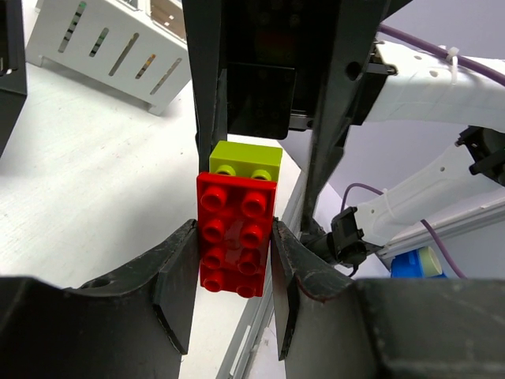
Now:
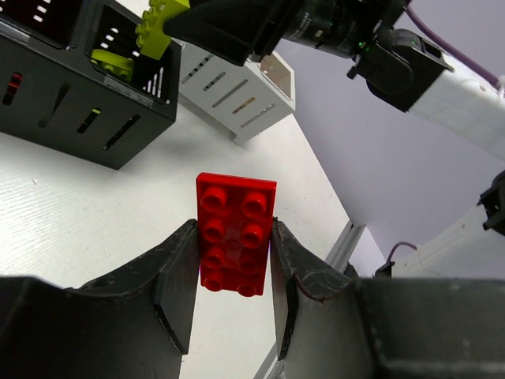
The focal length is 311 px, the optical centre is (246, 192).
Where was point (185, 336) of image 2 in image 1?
on the gripper
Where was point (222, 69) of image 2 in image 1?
[102, 25]
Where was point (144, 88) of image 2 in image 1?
out of view
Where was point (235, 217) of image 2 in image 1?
moved
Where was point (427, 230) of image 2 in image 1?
[378, 163]
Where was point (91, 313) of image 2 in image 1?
on the gripper
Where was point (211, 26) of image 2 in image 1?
out of view
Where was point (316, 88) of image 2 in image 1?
hidden
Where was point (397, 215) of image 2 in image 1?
[347, 155]
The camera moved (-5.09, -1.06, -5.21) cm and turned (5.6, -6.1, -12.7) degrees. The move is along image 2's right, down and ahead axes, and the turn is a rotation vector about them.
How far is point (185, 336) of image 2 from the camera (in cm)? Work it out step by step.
Same point in image 1: it moves with the camera, so can't triangulate
Depth by eye ≈ 10.6 cm
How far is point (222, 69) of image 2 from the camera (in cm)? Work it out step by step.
Same point in image 1: (102, 25)
Lens distortion: small
With the camera's turn undone = (102, 25) rotated by (-5.6, 6.1, 12.7) degrees = (179, 46)
Shift in x = 179 − 222 = -43 px
Pixels from centre = 179 − 246 = -67 px
Depth = (focal length × move right − pixels from centre × move ahead) ÷ shift = (311 × (-5.09) − (-67) × (-5.21)) ÷ (-43) = (-1582.99 − 349.07) ÷ (-43) = -1932.06 ÷ (-43) = 44.9 cm
